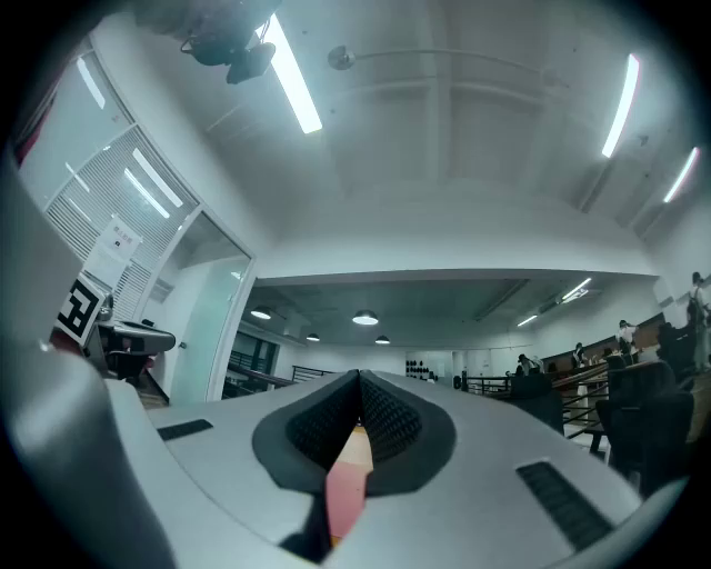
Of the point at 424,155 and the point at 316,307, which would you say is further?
the point at 316,307

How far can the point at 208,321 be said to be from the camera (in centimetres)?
171.1

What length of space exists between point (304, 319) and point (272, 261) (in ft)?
11.48

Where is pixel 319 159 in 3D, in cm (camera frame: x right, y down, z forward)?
(-58.0, -180.3, 200.4)

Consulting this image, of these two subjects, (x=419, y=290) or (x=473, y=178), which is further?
(x=419, y=290)

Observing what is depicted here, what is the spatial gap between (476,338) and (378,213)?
218.94 inches

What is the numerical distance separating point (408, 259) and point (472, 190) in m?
1.65

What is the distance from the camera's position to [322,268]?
1.95 metres

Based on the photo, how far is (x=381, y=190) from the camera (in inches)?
94.22

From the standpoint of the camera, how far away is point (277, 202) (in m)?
2.48

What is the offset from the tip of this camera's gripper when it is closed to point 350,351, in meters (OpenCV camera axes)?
(-0.368, 2.366, 5.954)

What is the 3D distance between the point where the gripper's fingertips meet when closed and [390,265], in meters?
1.72

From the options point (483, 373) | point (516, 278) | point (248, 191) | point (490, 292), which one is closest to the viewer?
point (516, 278)

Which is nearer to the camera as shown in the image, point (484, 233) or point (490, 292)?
point (484, 233)

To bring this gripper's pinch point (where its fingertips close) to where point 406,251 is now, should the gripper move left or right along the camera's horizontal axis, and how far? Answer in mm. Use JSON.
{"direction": "right", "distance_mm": 510}

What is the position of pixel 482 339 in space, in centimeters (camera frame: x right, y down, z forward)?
(429.7, 184.2, 502.4)

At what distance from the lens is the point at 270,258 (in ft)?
7.47

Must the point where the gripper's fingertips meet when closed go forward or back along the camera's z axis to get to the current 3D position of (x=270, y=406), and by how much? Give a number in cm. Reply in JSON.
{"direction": "back", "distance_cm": 4.9}

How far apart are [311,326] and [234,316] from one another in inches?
183.92

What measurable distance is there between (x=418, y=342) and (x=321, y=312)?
347.1cm

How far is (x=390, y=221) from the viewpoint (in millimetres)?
2058

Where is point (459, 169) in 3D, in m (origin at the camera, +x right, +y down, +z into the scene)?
(1.487, -1.774, 2.010)

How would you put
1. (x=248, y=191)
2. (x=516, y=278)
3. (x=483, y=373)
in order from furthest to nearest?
(x=483, y=373) → (x=248, y=191) → (x=516, y=278)

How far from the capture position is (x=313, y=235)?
227.9 centimetres

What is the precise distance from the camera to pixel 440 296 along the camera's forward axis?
410.7cm

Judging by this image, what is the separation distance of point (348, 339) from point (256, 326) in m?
3.14

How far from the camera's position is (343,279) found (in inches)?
77.13
